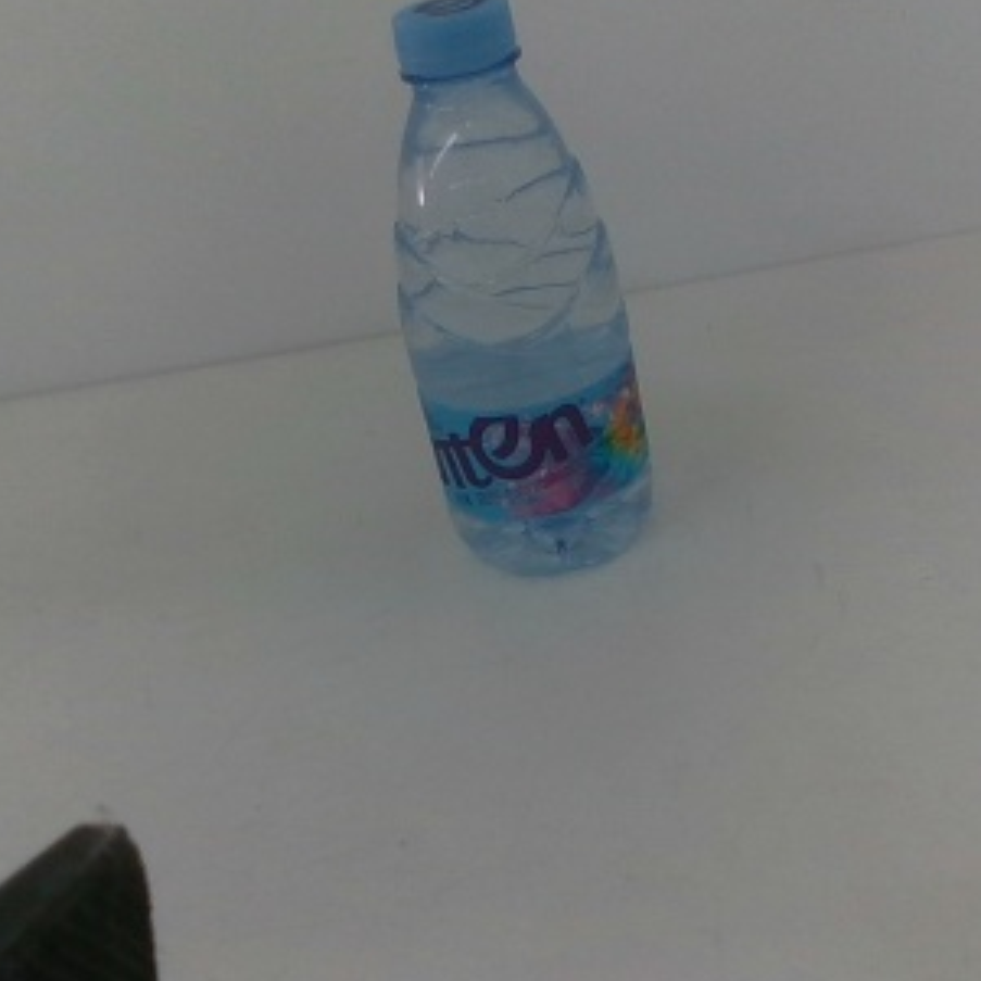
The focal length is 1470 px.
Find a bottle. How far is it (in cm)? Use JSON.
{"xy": [510, 298], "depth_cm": 40.9}
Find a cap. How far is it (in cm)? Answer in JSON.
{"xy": [451, 34], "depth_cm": 37.9}
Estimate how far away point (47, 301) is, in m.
0.65
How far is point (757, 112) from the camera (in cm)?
61.0
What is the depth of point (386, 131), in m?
0.61
